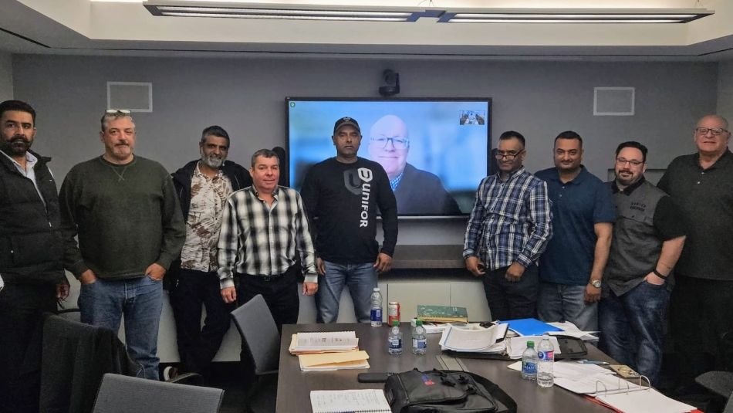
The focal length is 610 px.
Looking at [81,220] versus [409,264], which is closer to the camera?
[81,220]

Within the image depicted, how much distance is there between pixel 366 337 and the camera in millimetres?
2883

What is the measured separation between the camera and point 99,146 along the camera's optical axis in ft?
15.4

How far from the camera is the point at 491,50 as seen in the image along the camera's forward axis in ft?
14.4

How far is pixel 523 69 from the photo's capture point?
195 inches

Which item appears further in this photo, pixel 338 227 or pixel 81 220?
pixel 338 227

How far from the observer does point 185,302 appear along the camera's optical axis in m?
4.03

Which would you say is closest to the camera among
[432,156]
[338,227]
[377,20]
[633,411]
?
[633,411]

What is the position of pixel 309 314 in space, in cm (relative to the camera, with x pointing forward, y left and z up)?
(435, 40, -77)

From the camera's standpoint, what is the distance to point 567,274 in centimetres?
376

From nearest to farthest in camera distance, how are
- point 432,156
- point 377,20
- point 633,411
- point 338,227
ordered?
point 633,411, point 377,20, point 338,227, point 432,156

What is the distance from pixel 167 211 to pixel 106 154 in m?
0.45

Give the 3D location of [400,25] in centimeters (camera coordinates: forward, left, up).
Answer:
(411, -23, 122)

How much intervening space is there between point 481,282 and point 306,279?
1.41 m

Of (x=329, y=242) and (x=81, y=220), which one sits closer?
(x=81, y=220)

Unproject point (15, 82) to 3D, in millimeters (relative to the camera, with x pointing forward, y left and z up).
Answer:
(4586, 2640, 933)

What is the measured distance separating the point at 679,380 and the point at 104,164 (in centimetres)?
390

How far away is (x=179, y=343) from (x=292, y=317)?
998mm

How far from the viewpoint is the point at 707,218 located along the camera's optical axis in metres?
3.72

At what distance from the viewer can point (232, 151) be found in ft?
15.7

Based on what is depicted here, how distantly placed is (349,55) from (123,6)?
1576 mm

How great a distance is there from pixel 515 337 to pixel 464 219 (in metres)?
2.27

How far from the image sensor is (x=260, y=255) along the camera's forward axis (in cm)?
353
